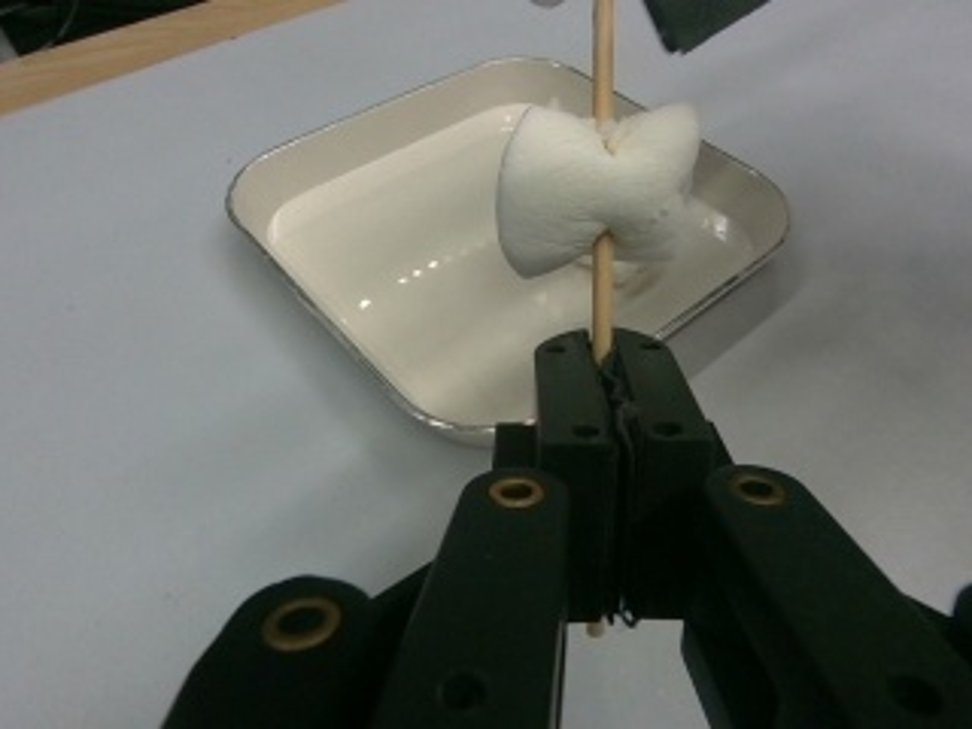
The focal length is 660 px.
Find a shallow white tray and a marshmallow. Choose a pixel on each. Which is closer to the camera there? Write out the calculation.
Shallow white tray: at (362, 205), depth ≈ 24.4 cm
Marshmallow: at (590, 180), depth ≈ 11.5 cm
Comparison: 11.5 < 24.4
Closer to the camera: marshmallow
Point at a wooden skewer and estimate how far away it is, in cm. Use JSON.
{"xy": [599, 250], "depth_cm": 12.2}
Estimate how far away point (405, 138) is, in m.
0.264
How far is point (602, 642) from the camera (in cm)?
15.1
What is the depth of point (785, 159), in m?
0.269
